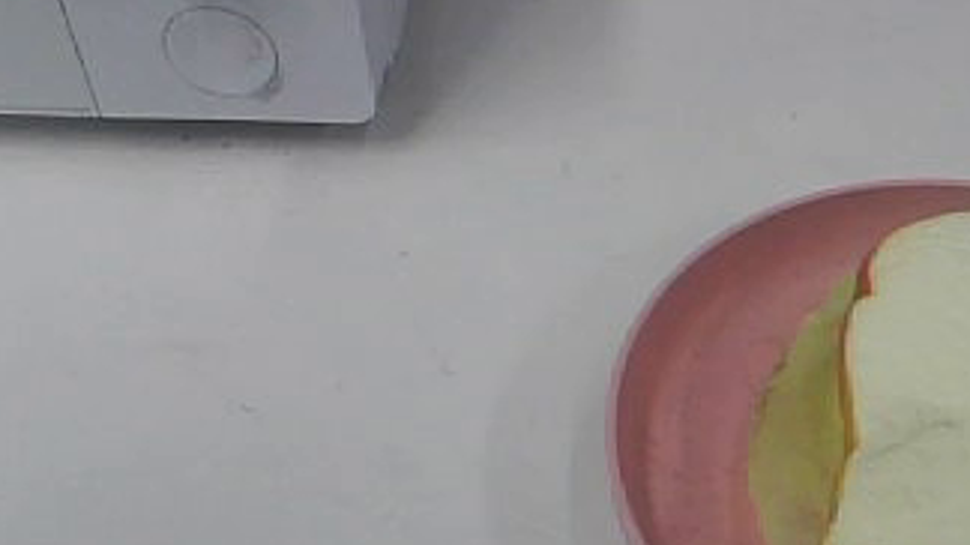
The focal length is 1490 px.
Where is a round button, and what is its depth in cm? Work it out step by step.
Pixel: (217, 52)
Edge pixels: (166, 52), (276, 52)
Span in the image = 276 - 166 = 110 px
True span ~ 3.6 cm
Depth = focal length * true span / span in the image = 1490 * 3.6 / 110 = 48.8 cm
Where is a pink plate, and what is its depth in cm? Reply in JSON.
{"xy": [711, 339], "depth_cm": 46.1}
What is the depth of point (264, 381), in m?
0.461
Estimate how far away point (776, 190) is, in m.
0.524
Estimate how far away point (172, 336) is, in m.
0.472
